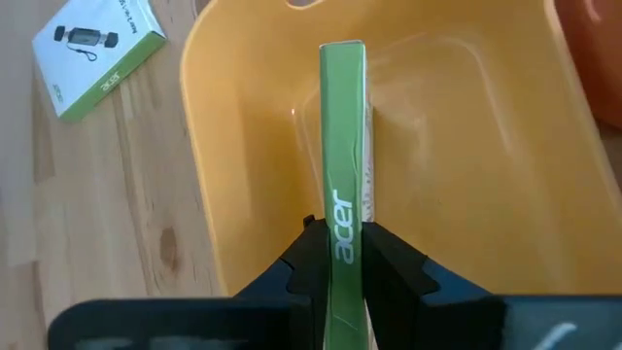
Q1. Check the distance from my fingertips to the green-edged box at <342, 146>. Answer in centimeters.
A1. The fingertips are 3.4 cm from the green-edged box at <342, 146>.

